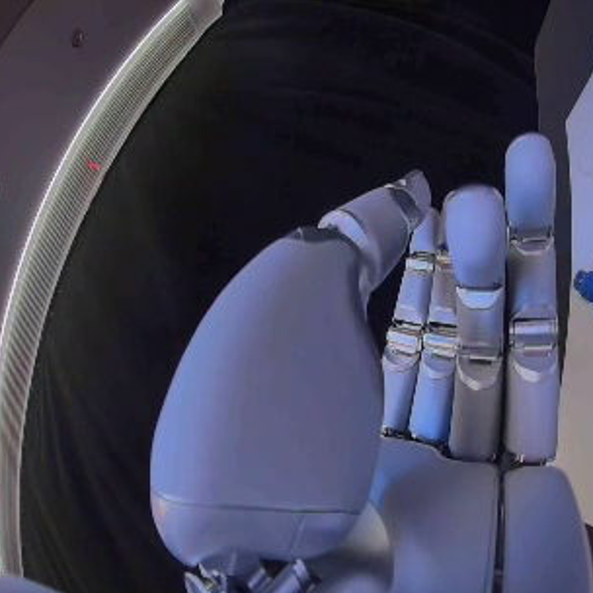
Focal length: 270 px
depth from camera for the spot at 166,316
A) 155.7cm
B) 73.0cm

B) 73.0cm

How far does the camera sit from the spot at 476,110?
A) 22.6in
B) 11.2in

A) 22.6in

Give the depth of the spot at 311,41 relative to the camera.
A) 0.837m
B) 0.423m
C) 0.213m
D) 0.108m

A) 0.837m

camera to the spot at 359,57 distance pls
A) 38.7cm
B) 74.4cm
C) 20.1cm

B) 74.4cm

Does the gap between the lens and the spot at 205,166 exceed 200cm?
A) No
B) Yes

A) No

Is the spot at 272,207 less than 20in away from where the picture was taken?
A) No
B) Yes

A) No

